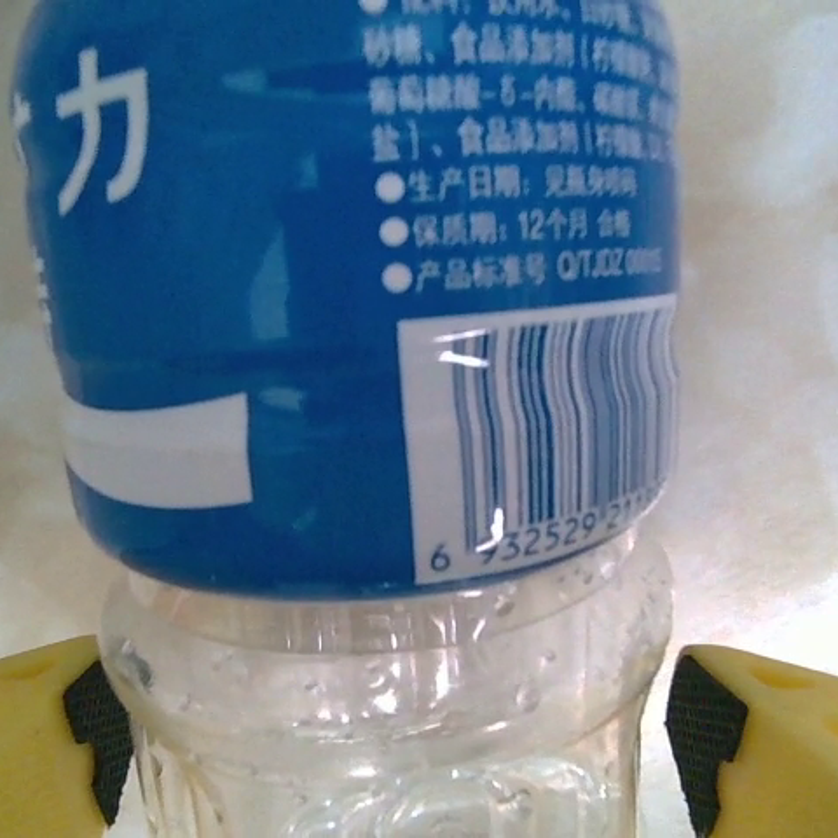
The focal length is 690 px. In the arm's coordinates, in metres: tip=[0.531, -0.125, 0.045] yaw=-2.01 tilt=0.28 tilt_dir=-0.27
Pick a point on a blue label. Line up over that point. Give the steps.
Blue label: at (358, 297)
Where the gripper would land: (402, 675)
Gap right in the picture ~ -0.003 m
Gap up in the picture ~ 0.051 m
Picture right, in the arm's axes = (cos(yaw), sin(yaw)) = (cos(-2.01), sin(-2.01)) = (-0.425, -0.905)
Picture up, in the arm's axes = (-sin(yaw), cos(yaw)) = (0.905, -0.425)
Move = gap right * picture right + gap up * picture up = -0.003 * (-0.425, -0.905) + 0.051 * (0.905, -0.425) = (0.047, -0.019) m
New position = tip + move = (0.531, -0.125) + (0.047, -0.019) = (0.578, -0.144) m
Distance to move = sqrt(0.047**2 + (-0.019)**2) = 0.051 m
Lined up before moving (within 0.02 m)? 0.051 >= 0.02, so no
